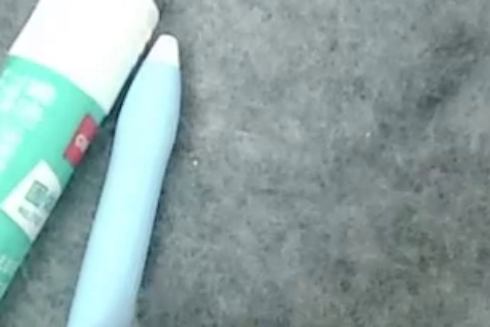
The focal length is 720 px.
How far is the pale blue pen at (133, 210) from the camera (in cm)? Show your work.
Real size ≈ 1.1 cm
Opposite edges: (99, 202), (156, 216)
Apparent size = √((156 - 99)² + (216 - 202)²) = 59 px
Distance from the camera = focal length × real size / apparent size = 720 × 1.1 / 59 = 13.4 cm
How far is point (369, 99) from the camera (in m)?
0.15
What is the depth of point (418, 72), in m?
0.15
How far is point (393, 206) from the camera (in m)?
0.15
